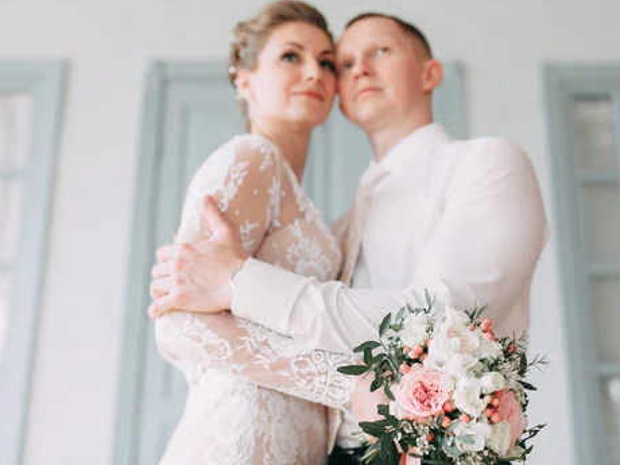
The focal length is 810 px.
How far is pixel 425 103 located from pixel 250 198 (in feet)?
2.04

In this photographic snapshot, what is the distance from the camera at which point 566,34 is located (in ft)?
12.0

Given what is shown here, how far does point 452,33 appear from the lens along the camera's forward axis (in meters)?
3.64

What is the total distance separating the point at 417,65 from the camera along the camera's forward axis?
1981 mm

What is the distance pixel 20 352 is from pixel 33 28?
4.95ft

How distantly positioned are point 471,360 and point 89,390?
241 cm

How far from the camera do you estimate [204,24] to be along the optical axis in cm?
371

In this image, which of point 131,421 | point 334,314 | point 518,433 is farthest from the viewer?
point 131,421

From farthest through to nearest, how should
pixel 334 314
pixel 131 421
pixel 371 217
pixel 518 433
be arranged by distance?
pixel 131 421 → pixel 371 217 → pixel 334 314 → pixel 518 433

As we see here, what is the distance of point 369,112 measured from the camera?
6.34 feet

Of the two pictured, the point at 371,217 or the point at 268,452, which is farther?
the point at 371,217

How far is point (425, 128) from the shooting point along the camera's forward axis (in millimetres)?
1904

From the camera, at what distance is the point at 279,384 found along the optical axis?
4.80ft

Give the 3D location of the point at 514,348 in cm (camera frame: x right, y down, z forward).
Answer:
(33, 19, 128)

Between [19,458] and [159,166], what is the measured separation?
1.31 m

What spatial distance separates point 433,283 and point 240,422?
0.43m

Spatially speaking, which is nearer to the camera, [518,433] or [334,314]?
[518,433]

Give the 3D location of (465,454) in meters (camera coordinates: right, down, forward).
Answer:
(0.23, 0.33, 1.18)

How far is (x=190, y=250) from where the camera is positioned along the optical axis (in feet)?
5.02

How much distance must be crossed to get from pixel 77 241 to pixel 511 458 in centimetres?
262

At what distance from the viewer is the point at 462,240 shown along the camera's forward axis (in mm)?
1487

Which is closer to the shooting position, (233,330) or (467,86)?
(233,330)

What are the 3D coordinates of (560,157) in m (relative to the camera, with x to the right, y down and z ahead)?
(1.07, -0.32, 3.43)
